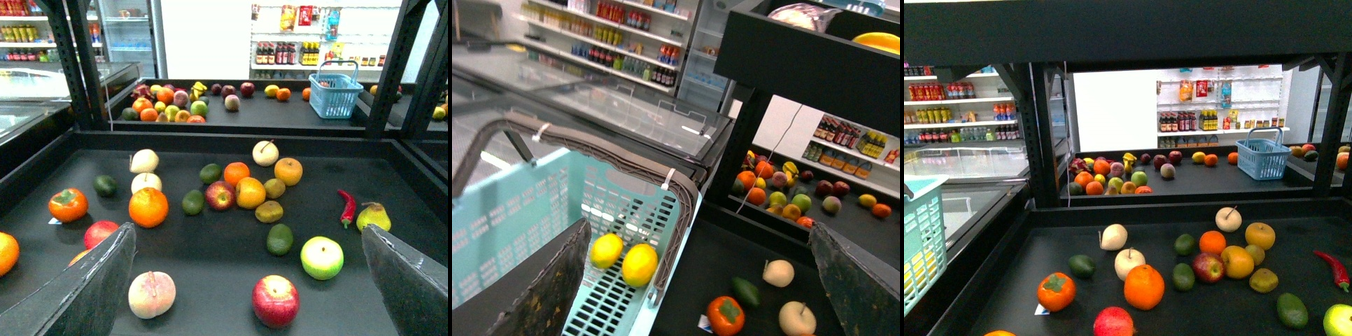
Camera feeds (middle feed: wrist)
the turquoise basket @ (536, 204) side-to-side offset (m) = 0.244 to the left
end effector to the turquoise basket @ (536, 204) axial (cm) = 30.3
